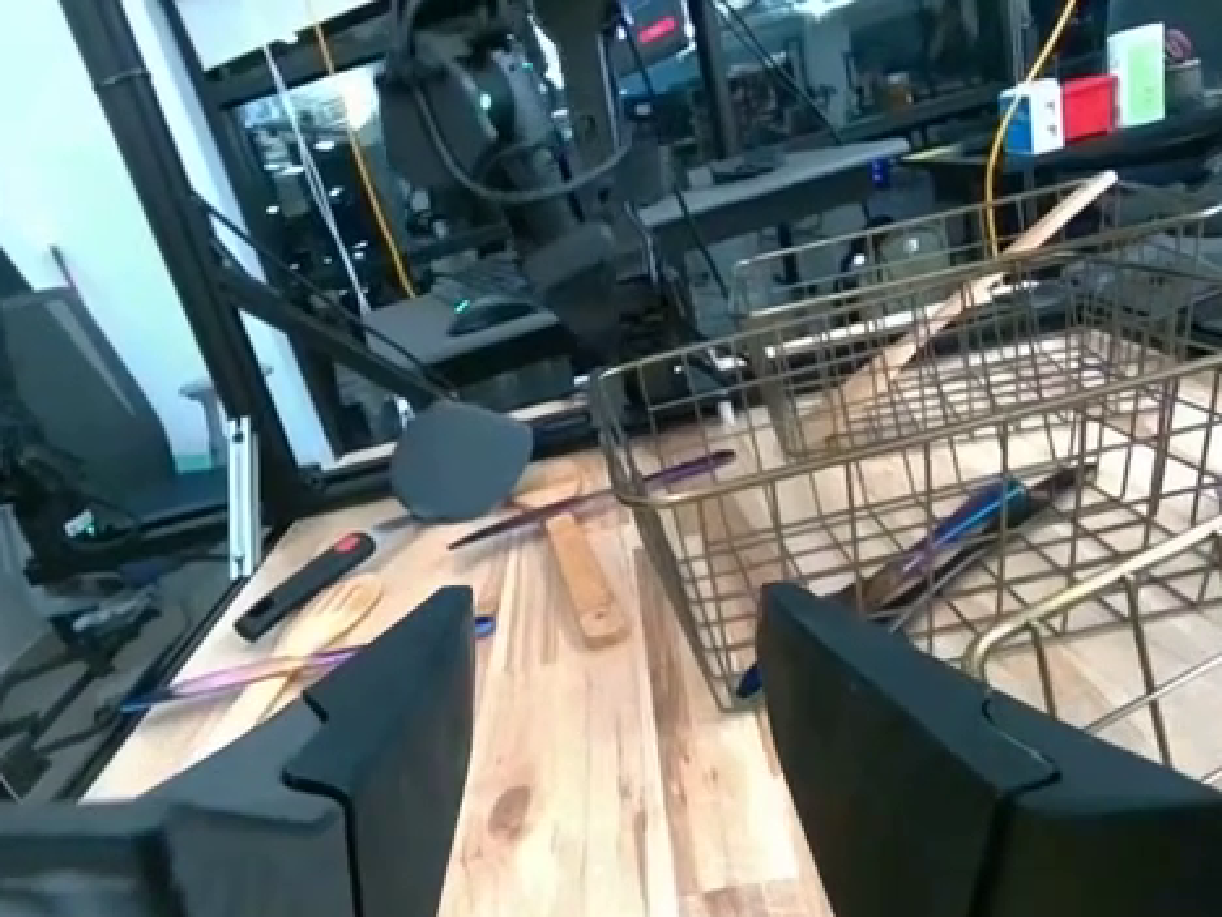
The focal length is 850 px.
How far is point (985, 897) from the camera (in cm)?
6.0
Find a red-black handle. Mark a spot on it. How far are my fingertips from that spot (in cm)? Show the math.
Where the fingertips would meet: pixel (628, 616), depth ≈ 10.9 cm
Red-black handle: pixel (343, 557), depth ≈ 61.7 cm
Ahead = object depth - fingertip depth = 61.7 - 10.9 = 50.8 cm
Right of the fingertips ≈ -15.9 cm
Down from the fingertips ≈ 4.3 cm
Straight-line distance = √(ahead² + right² + down²) = √(50.8² + (-15.9)² + 4.3²) = 53.4 cm
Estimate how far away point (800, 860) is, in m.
0.296
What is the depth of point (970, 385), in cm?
64.8
